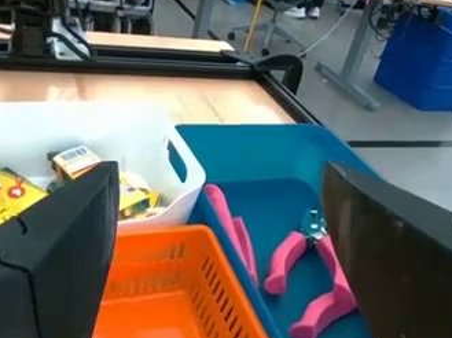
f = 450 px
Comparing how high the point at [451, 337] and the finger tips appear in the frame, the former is lower.
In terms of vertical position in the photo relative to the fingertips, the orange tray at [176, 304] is further down.
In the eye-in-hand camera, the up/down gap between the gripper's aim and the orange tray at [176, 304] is 19.7 cm down.
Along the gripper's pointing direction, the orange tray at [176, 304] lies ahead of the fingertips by 15.7 cm.
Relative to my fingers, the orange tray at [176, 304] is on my left.
